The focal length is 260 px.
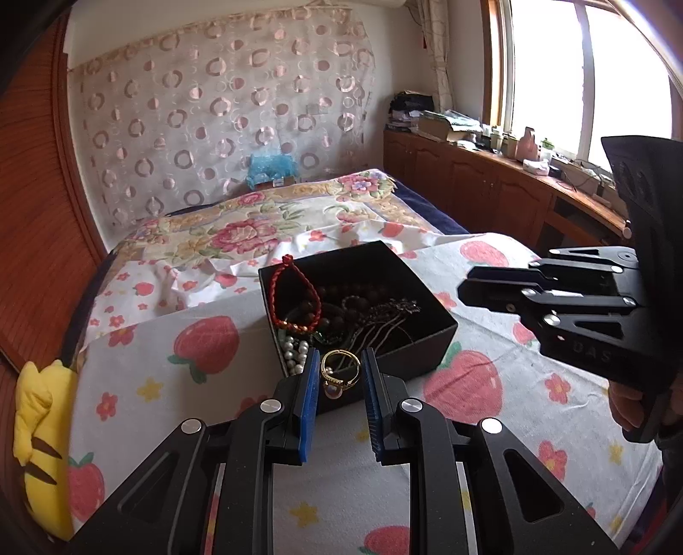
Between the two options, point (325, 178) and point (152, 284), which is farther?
point (325, 178)

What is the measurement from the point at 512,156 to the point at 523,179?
401 millimetres

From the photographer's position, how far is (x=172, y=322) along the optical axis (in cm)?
26.0

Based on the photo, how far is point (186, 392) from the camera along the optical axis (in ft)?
0.639

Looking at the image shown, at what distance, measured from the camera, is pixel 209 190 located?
170.0 centimetres

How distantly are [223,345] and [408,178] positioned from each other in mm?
2017

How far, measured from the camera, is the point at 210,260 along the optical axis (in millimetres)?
808

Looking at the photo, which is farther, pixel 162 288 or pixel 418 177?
pixel 418 177

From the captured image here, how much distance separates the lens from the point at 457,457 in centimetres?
6.5

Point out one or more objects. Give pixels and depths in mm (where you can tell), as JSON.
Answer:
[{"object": "yellow plush toy", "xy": [39, 440]}, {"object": "red cord bracelet", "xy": [295, 299]}, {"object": "strawberry-print cloth", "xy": [213, 395], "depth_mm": 196}, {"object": "black open box", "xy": [431, 342], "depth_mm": 175}, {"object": "gold ring", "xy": [340, 372]}, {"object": "floral bedspread", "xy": [256, 231], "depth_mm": 988}]

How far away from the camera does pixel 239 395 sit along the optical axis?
0.647ft

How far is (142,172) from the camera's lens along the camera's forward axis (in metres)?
1.360

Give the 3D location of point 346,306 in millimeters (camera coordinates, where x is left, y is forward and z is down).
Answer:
(-6, 270, 16)

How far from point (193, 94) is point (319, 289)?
1906mm

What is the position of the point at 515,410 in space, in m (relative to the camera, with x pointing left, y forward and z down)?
(-0.150, 0.172, 0.104)

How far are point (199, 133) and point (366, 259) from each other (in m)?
1.862

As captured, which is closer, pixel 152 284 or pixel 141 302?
pixel 141 302

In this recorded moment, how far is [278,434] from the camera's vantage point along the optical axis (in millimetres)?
71
